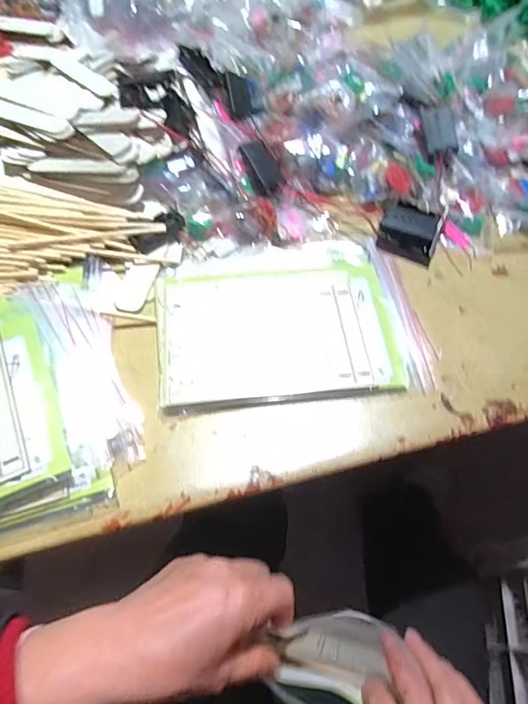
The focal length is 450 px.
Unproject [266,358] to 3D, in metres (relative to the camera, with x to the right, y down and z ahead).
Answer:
(0.002, 0.006, 0.407)

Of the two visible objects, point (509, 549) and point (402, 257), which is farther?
point (509, 549)

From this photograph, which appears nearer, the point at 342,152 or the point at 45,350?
the point at 45,350

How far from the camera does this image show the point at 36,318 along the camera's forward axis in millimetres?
380

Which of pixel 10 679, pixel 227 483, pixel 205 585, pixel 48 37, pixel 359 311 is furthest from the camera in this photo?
pixel 48 37

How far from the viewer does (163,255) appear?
473 millimetres

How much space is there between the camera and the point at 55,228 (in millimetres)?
448

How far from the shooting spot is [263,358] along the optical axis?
1.337 ft

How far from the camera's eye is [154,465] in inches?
14.01

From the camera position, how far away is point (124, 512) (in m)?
0.337

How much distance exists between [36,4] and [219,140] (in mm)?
497

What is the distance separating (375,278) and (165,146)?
0.890ft

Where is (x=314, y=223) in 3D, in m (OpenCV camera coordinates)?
(0.054, -0.140, 0.490)

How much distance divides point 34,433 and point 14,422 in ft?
0.058

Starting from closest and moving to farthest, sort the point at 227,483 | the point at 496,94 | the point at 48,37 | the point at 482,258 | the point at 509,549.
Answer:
the point at 227,483 → the point at 482,258 → the point at 496,94 → the point at 509,549 → the point at 48,37

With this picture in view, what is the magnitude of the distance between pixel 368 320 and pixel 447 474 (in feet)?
2.316

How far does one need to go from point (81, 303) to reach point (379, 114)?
0.391 m

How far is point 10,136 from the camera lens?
0.489m

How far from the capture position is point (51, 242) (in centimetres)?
43.7

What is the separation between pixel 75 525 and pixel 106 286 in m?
0.222

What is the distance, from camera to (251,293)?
444mm

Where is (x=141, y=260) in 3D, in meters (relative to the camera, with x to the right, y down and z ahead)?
(-0.127, -0.095, 0.467)

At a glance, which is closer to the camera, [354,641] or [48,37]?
[354,641]
